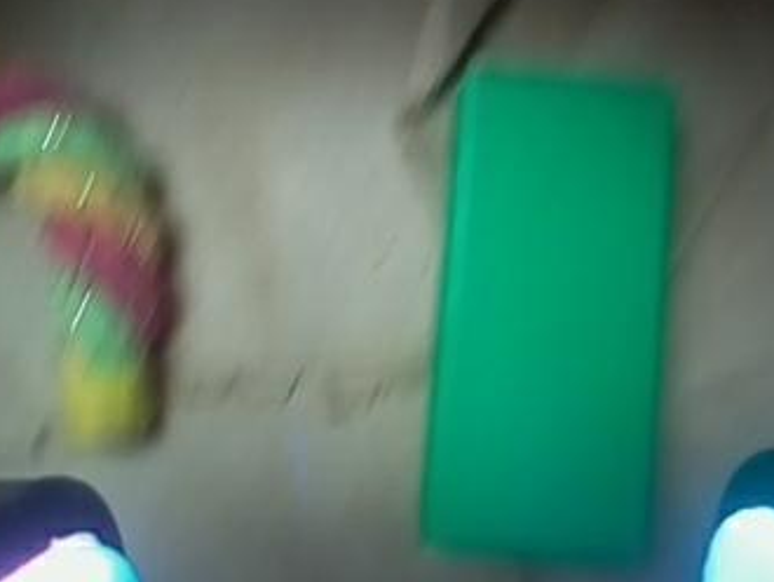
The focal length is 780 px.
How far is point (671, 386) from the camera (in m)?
0.11
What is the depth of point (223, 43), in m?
0.13
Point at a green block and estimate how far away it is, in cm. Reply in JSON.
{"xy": [564, 170], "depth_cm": 10.1}
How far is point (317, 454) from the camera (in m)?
0.12
